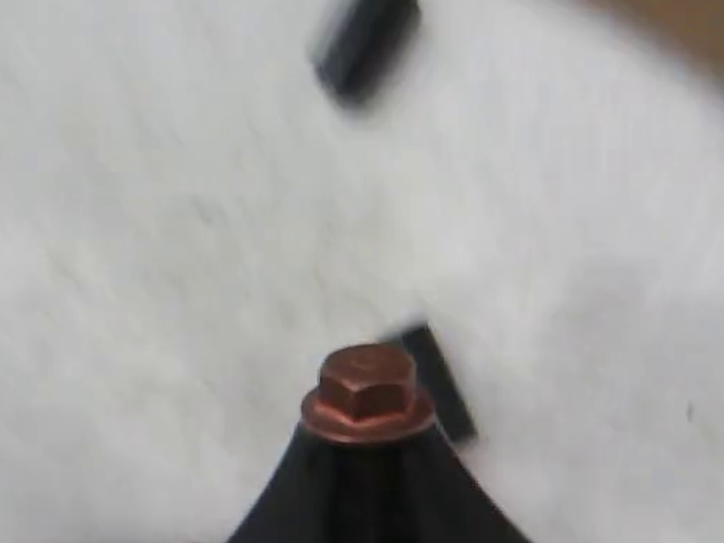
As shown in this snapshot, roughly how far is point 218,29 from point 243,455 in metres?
0.171

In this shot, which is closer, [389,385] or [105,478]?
[389,385]

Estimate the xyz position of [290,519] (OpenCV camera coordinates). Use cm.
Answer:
(-0.9, 3.0, 8.6)

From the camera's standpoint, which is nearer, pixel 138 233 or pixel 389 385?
pixel 389 385

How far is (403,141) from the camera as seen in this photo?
0.269 metres

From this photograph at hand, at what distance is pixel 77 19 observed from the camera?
0.300 meters

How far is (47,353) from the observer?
0.940 feet

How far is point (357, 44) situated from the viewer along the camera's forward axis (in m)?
0.273

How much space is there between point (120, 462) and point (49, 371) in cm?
4.9

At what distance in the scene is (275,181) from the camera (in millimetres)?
273

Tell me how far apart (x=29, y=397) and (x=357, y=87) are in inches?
7.15

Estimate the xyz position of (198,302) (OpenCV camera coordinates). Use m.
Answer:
(-0.064, 0.012, 0.276)

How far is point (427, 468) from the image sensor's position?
0.316ft

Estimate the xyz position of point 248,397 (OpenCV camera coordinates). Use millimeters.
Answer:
(-43, 47, 265)

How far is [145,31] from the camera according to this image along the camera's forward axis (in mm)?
295

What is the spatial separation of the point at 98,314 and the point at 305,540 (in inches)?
8.91

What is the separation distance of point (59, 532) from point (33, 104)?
17.5cm

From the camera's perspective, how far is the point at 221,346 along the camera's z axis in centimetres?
27.1

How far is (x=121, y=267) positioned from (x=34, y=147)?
0.067 m

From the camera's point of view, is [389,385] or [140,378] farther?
[140,378]

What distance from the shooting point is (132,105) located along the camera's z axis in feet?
0.966
